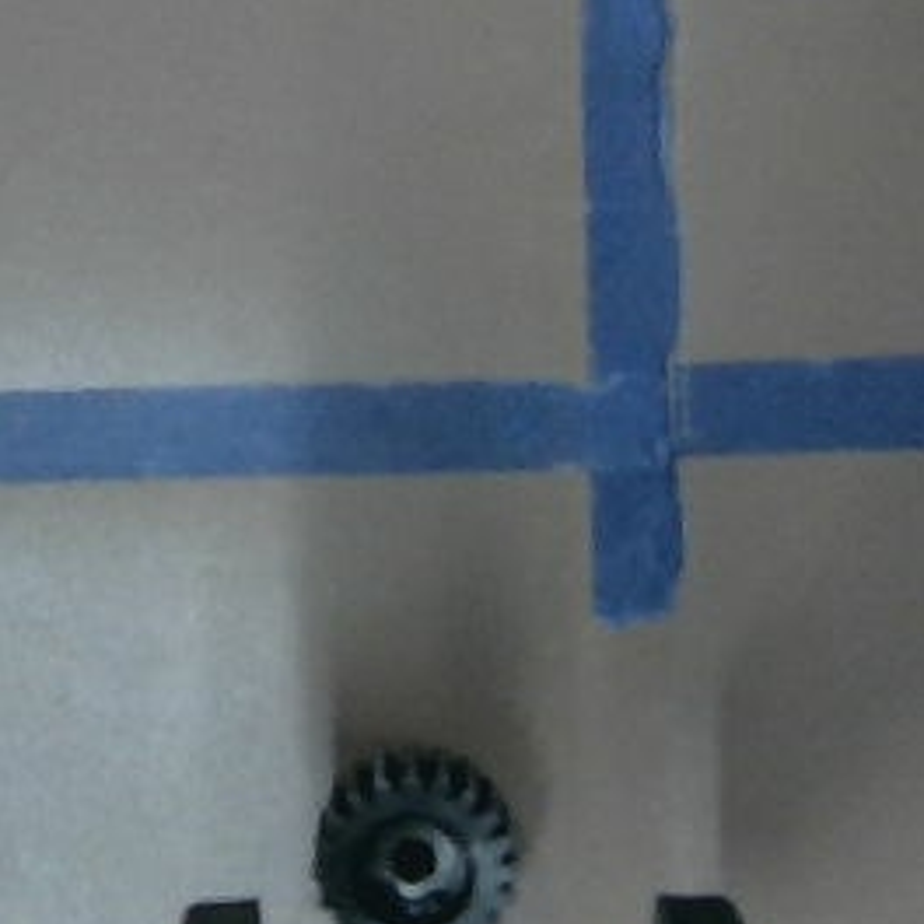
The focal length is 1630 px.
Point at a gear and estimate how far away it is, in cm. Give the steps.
Location: (418, 831)
Edges: (316, 854), (516, 854)
Apparent size = 516 - 316 = 200 px
Real size: about 2.2 cm
Distance = focal length * real size / apparent size = 1630 * 2.2 / 200 = 17.9 cm
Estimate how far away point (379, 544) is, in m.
0.178
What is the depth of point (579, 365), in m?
0.174
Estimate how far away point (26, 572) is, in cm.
18.1
